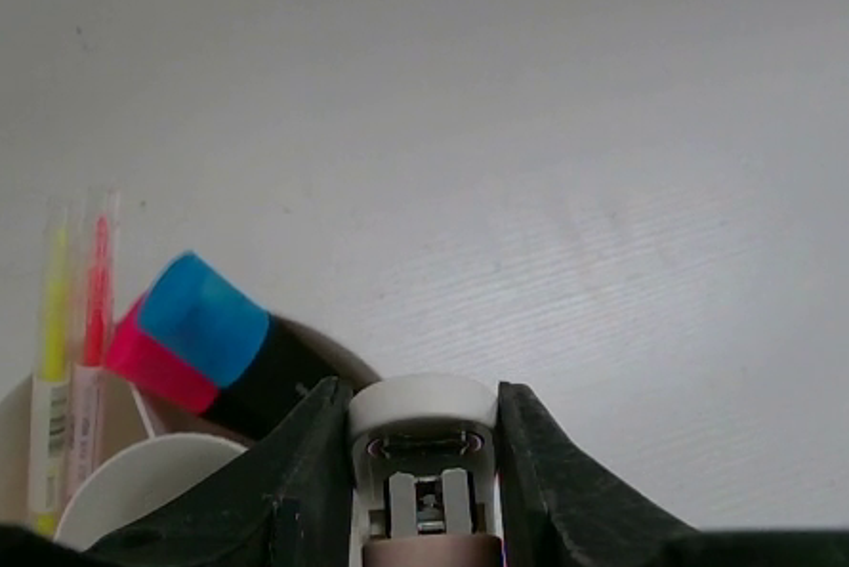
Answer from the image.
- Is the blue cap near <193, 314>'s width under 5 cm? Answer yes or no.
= yes
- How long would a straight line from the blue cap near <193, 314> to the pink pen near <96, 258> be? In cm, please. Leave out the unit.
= 3.3
